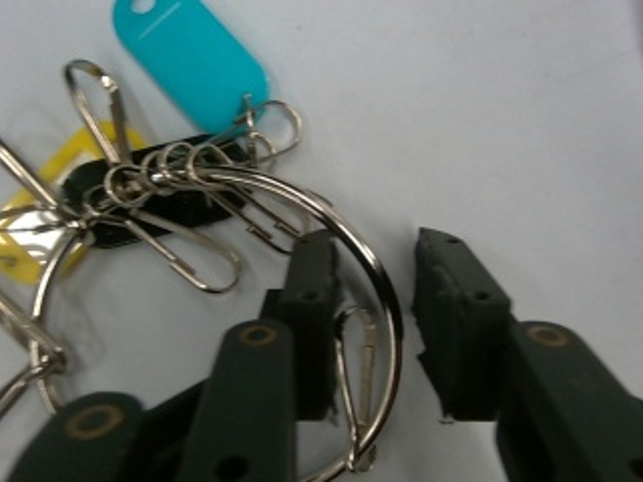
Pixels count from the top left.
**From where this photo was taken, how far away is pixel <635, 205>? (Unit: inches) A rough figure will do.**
4 inches.

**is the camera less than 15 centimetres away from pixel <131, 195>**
Yes.

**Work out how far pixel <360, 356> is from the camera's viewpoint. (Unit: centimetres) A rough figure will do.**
11 centimetres.

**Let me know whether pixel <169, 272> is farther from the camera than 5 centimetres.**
Yes.

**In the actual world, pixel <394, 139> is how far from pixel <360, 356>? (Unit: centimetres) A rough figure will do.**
6 centimetres.

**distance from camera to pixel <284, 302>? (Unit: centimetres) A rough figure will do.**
7 centimetres.

